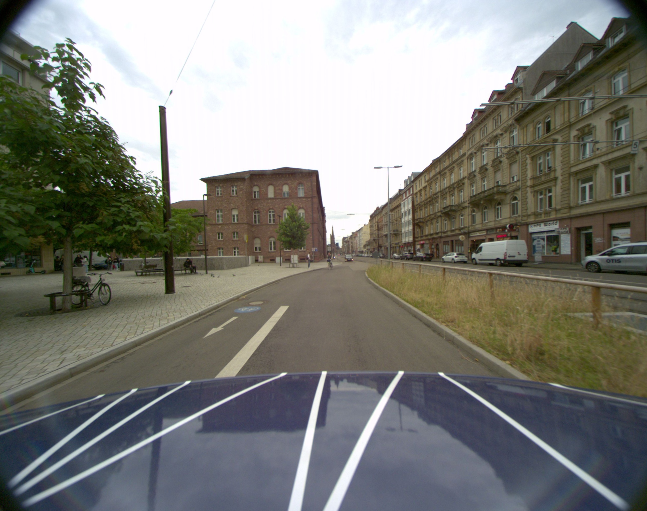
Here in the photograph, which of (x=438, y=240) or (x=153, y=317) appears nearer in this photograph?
(x=153, y=317)

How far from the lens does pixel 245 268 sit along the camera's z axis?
28164 millimetres

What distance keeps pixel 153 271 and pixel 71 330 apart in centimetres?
1767

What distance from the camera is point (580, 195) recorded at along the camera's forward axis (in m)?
19.1

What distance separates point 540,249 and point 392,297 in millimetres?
24493

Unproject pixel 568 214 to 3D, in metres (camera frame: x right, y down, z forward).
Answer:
(21.11, -3.72, 19.64)

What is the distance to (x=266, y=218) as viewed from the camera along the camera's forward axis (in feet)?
138

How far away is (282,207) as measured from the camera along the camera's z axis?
41963 mm

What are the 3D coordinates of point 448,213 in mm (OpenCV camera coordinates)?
(21206, -7709, 39066)

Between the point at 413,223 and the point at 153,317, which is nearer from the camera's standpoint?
the point at 153,317

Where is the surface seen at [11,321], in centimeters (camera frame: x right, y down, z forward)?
(-858, 175, 623)

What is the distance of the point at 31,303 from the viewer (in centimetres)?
868

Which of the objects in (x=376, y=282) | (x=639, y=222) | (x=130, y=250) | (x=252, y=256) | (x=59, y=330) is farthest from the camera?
(x=252, y=256)

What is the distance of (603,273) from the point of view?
13.6 meters

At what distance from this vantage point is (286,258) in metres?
42.0

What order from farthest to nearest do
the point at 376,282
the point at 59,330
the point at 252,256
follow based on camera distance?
the point at 252,256 → the point at 376,282 → the point at 59,330

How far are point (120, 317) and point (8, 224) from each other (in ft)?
9.67

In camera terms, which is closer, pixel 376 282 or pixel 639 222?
pixel 376 282

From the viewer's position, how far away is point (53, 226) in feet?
19.9

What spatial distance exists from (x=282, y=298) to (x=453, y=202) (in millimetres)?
39503

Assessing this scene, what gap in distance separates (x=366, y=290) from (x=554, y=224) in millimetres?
22621

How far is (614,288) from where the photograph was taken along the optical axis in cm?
864

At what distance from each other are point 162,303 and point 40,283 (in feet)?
43.1
